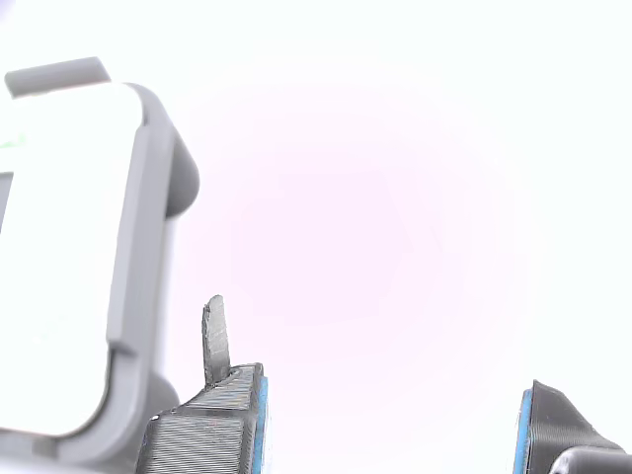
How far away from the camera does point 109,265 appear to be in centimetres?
24.5

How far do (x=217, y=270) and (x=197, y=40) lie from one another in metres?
0.14

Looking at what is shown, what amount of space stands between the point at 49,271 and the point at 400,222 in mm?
154

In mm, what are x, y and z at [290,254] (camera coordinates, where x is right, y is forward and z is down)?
(-17, 306, 1)

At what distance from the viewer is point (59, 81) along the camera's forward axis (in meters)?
0.28

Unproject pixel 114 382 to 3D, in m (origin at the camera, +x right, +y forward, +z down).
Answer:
(-0.078, 0.232, 0.047)

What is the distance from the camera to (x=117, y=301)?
229 millimetres

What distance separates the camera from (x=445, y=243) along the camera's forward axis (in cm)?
29.8

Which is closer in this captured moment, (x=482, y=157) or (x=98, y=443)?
(x=98, y=443)

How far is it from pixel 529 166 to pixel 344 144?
9.0cm

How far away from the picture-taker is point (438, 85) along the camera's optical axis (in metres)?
0.33

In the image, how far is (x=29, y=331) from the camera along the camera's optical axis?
0.785 ft

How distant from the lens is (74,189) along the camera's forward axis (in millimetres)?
262

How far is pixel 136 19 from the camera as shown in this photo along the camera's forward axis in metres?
0.38

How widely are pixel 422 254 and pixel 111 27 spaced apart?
239 mm

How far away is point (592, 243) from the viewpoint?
288mm

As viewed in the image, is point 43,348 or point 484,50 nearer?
point 43,348

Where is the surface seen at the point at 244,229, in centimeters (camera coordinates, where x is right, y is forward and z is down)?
(-3.9, 31.4, -1.1)

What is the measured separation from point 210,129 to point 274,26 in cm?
7.4

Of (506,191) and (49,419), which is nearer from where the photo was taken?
(49,419)

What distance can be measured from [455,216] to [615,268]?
79 mm
